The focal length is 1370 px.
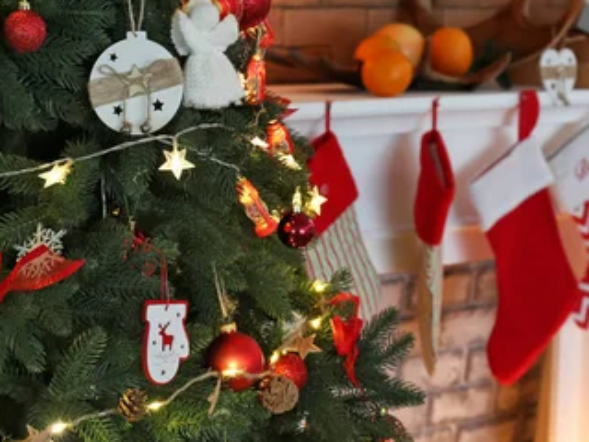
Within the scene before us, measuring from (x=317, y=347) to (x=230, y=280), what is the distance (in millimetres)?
159

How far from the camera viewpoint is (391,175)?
7.91ft

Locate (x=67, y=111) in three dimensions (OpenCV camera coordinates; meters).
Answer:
(-0.24, -0.11, 1.44)

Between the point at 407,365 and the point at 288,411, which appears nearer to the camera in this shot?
the point at 288,411

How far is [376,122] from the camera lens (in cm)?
233

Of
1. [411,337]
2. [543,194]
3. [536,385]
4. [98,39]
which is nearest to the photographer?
[98,39]

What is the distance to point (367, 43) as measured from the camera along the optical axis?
2.38 metres

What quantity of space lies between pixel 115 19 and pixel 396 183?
105 centimetres

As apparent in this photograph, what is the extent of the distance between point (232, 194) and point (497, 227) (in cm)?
102

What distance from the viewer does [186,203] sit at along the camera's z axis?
1526 millimetres

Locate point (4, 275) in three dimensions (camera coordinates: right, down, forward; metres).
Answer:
(-0.29, 0.05, 1.40)

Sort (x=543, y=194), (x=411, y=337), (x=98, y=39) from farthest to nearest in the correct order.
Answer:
(x=543, y=194)
(x=411, y=337)
(x=98, y=39)

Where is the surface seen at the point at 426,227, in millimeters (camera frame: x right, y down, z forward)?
(227, 11, 2349)

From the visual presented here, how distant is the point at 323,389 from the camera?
5.33ft

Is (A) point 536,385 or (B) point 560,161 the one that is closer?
(B) point 560,161

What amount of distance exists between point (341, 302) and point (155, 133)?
0.37 metres

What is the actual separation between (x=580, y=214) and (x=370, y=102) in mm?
561

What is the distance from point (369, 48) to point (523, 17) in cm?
40

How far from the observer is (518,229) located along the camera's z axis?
2489 millimetres

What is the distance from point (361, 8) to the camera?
2648mm

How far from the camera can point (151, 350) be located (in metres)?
1.44

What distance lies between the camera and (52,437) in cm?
138
